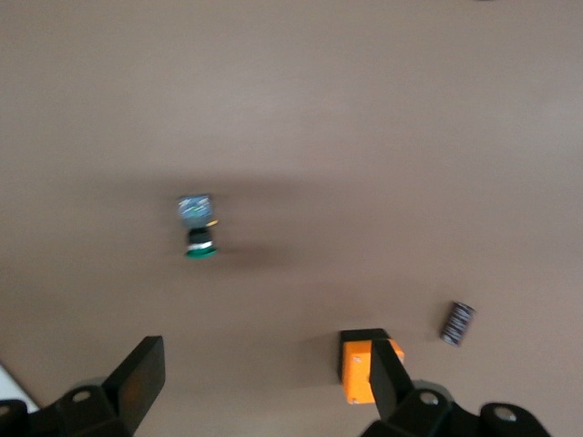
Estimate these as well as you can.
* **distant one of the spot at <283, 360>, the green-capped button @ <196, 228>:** The spot at <283, 360>.
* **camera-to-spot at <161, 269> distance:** 46.6 cm.
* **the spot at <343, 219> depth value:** 48.9 cm.
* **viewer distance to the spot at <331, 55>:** 43.7 cm.
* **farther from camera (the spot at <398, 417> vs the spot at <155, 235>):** The spot at <155, 235>.
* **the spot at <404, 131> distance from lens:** 47.3 cm.
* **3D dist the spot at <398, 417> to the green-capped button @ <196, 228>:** 37.0 cm.
